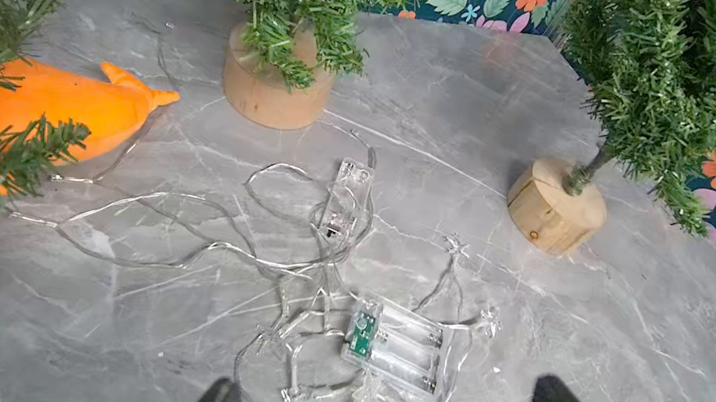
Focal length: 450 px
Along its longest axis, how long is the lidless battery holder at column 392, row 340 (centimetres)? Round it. 8 centimetres
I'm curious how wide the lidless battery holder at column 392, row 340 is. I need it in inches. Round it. 2 inches
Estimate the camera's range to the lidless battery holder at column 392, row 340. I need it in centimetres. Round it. 36 centimetres
